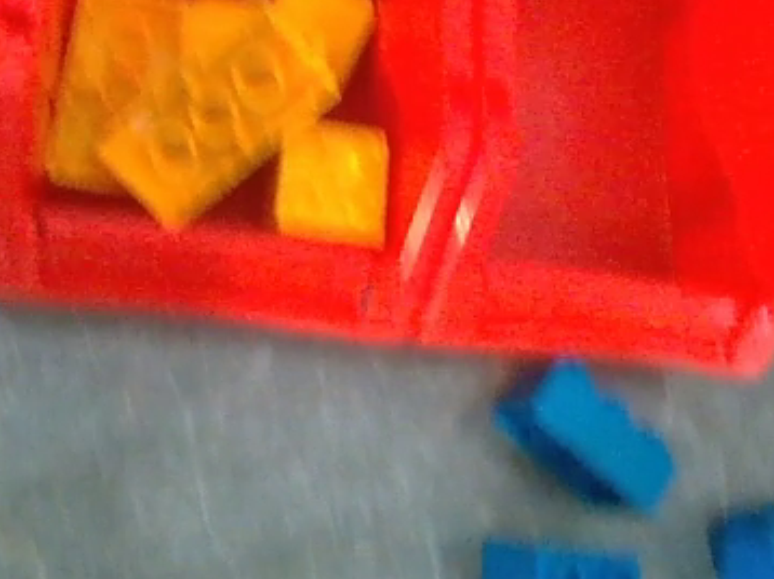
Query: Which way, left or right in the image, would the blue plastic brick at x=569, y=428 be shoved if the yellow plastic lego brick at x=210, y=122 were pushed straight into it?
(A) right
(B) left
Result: A
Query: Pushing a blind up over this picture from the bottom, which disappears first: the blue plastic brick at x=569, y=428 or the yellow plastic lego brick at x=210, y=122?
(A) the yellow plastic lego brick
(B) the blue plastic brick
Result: B
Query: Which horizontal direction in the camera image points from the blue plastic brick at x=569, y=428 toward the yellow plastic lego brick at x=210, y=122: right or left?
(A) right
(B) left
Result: B
